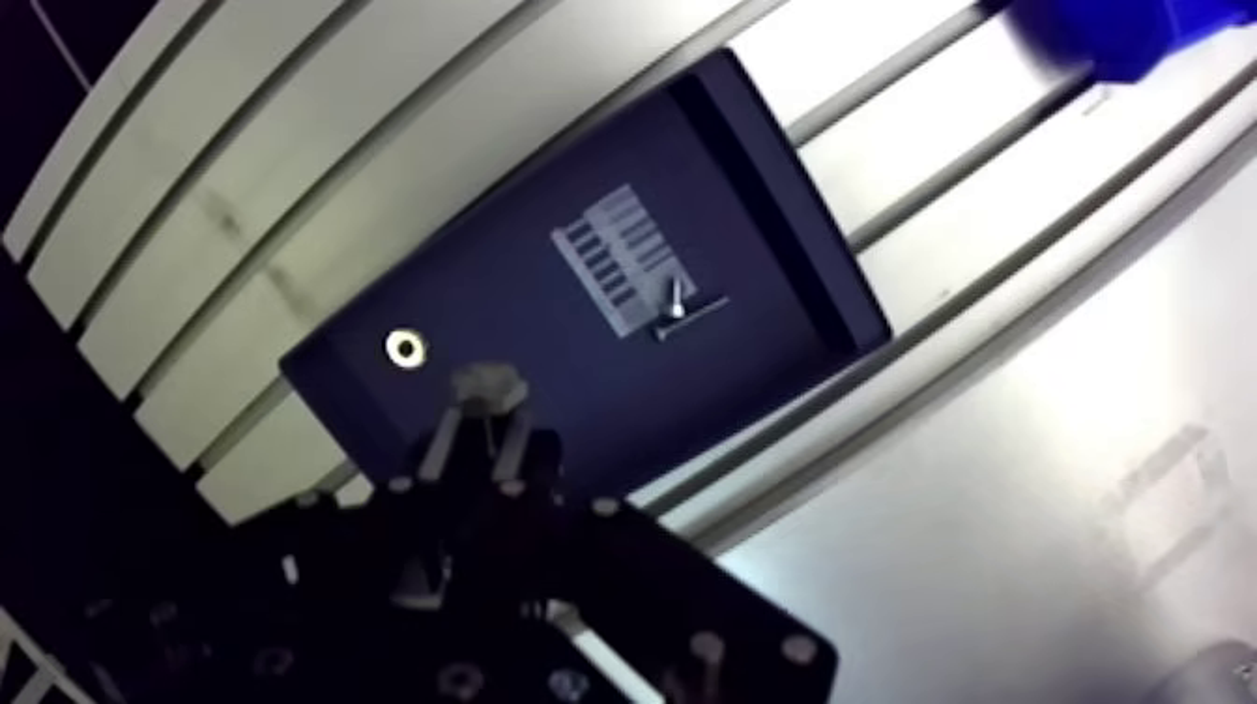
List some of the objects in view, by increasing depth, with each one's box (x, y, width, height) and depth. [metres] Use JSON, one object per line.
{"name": "silver screw", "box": [782, 635, 37, 32], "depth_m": 0.093}
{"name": "silver screw", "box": [690, 631, 36, 34], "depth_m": 0.096}
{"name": "silver screw", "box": [666, 277, 20, 43], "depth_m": 0.273}
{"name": "dark blue tray", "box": [282, 51, 608, 443], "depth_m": 0.275}
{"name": "metal ring", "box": [383, 328, 43, 43], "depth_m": 0.288}

